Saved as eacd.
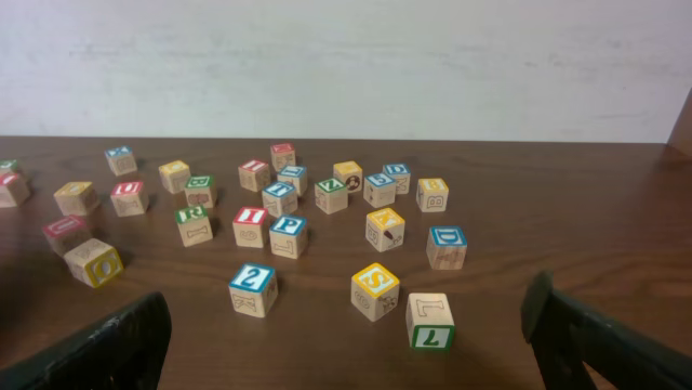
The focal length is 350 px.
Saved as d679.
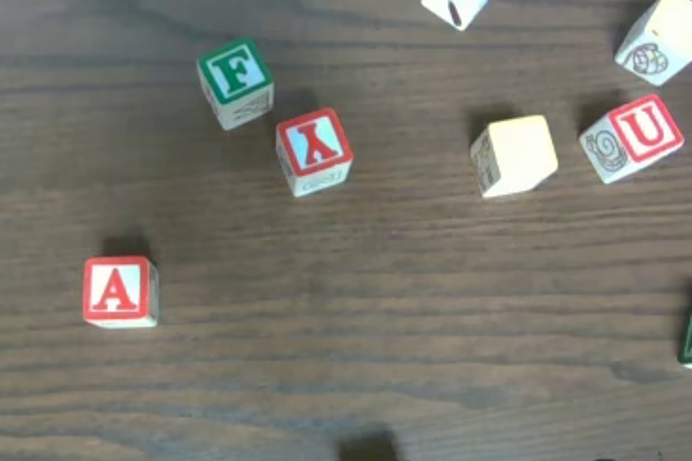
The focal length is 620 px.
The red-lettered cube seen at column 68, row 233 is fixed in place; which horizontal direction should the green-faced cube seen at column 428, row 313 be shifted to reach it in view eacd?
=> Left.
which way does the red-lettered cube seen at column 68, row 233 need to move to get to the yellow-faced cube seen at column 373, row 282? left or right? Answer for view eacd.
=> Right.
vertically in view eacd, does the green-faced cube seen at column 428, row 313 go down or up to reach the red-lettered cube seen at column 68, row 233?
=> Up.
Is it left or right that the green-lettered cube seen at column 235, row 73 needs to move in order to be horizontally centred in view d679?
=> Right.
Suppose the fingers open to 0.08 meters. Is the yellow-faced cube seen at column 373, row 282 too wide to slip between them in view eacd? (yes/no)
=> No.
